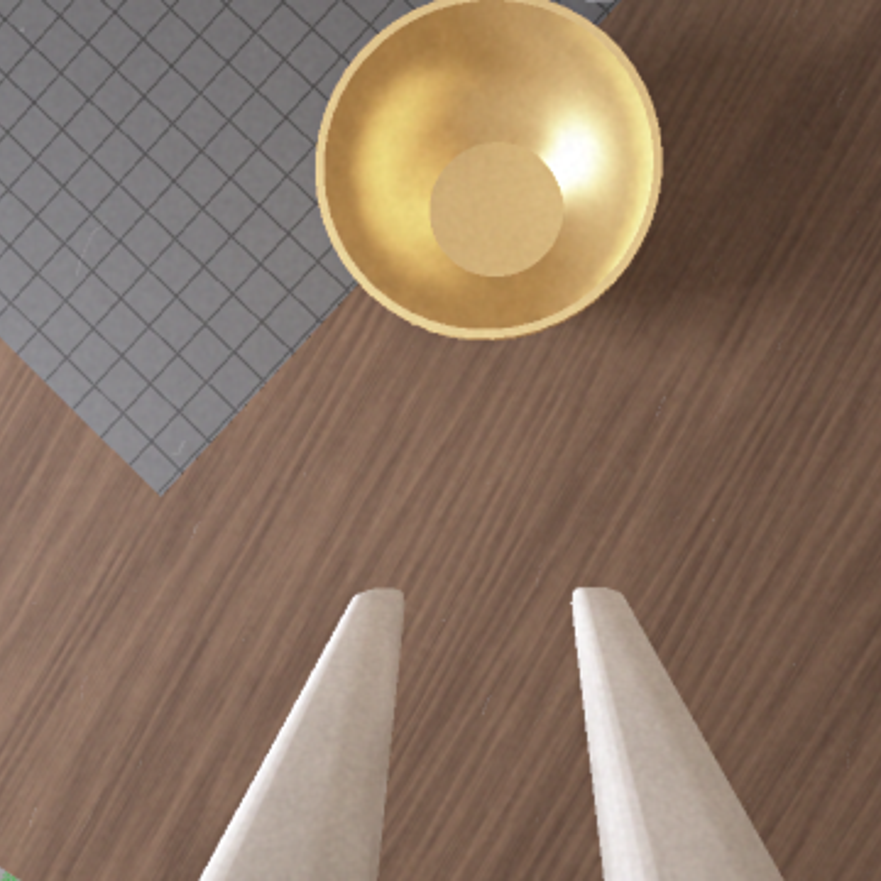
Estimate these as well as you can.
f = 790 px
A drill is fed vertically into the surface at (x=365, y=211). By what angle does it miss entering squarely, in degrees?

59 degrees.

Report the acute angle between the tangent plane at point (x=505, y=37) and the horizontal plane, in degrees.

72 degrees.

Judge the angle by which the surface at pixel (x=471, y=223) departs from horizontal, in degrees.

0 degrees.

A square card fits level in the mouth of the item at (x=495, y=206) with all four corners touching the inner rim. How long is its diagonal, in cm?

13 cm.

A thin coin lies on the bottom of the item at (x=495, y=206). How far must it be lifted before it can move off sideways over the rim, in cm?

6 cm.

